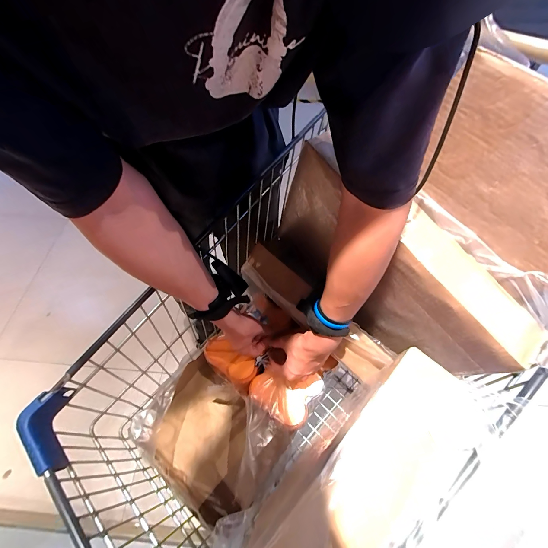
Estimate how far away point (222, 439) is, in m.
0.49
